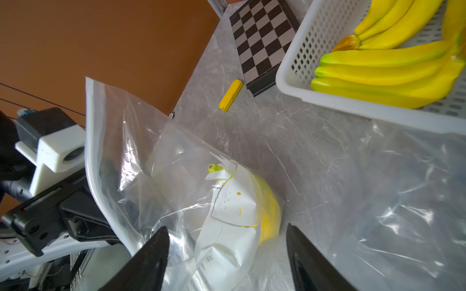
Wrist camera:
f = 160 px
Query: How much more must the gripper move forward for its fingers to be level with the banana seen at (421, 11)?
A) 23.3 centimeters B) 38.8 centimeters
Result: A) 23.3 centimeters
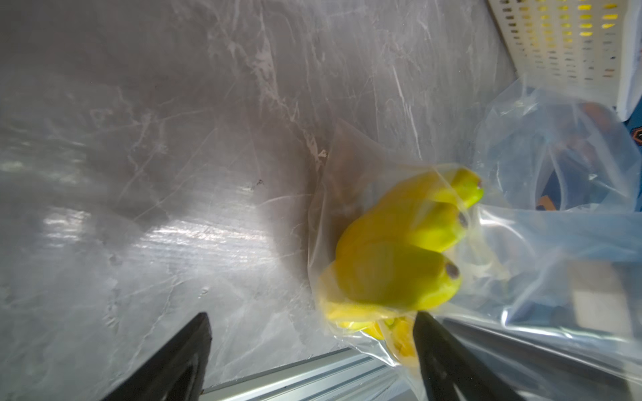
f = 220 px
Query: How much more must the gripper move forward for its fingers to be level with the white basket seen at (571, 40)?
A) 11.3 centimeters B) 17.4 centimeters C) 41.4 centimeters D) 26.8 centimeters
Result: B) 17.4 centimeters
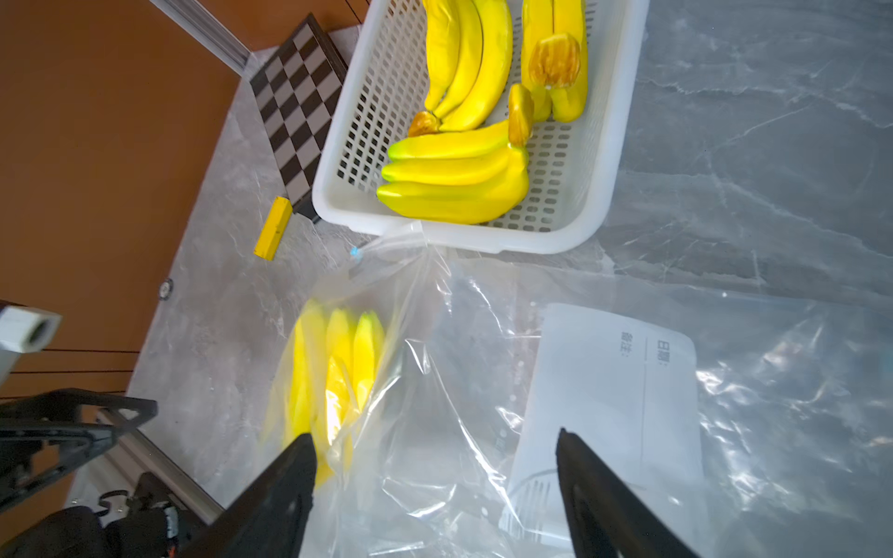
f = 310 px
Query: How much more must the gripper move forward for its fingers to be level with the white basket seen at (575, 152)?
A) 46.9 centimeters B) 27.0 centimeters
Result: B) 27.0 centimeters
